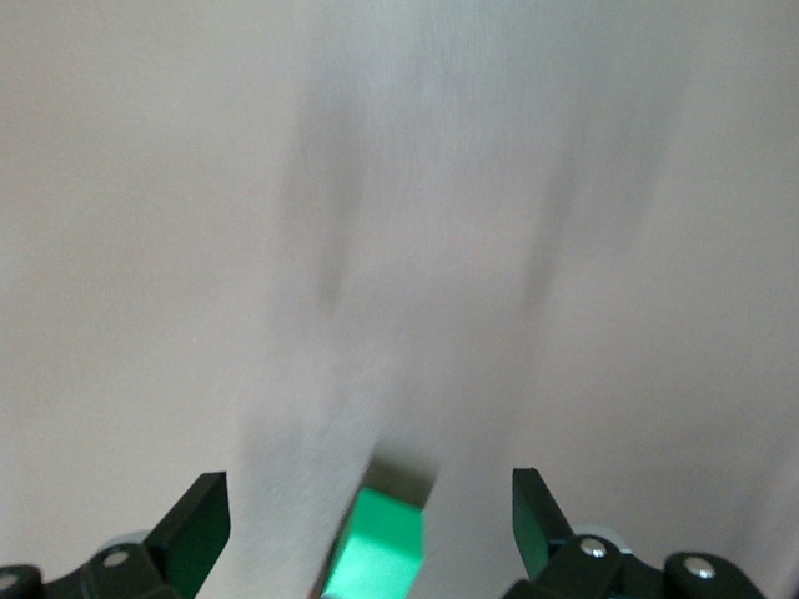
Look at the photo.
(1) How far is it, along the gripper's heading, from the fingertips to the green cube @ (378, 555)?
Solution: 3.9 centimetres
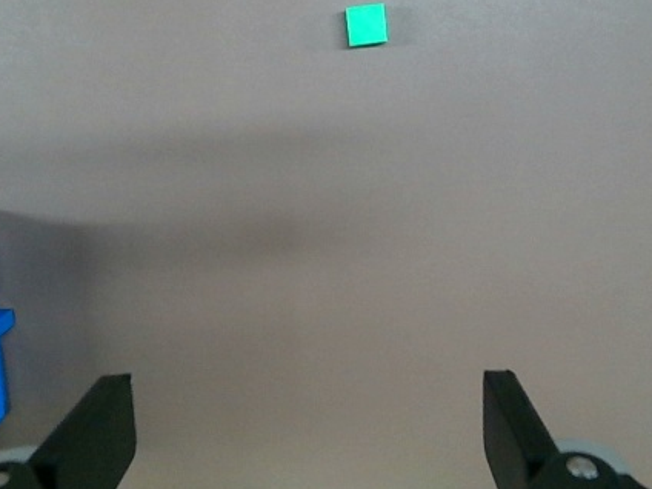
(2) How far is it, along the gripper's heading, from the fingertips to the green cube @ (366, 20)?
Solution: 40.0 centimetres
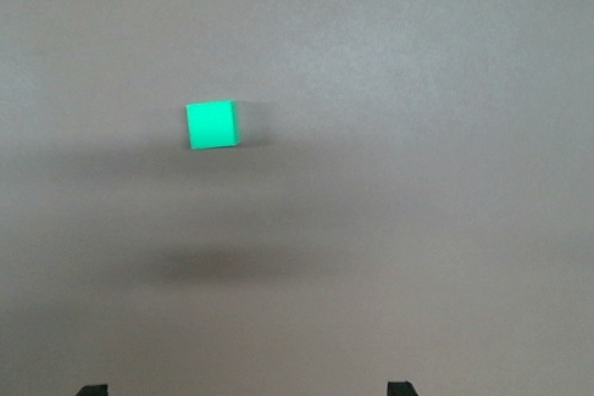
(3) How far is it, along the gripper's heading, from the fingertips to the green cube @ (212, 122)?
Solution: 21.8 centimetres
